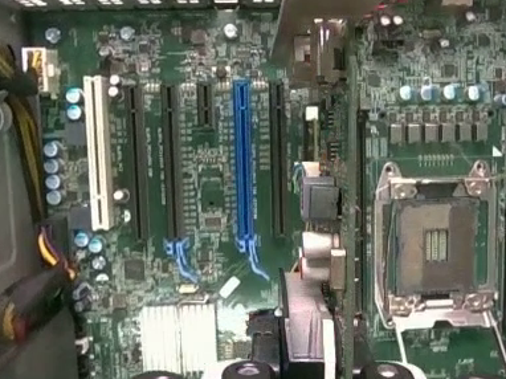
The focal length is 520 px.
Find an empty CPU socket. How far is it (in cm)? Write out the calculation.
Pixel: (433, 245)
Endpoints: (436, 196), (436, 294)
Size in the image = 294 − 196 = 98 px
Real size ≈ 6.0 cm
Depth = focal length × real size ÷ size in the image = 520 × 6.0 ÷ 98 = 31.8 cm
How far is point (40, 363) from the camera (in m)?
0.24
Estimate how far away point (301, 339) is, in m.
0.12
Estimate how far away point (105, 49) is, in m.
0.29
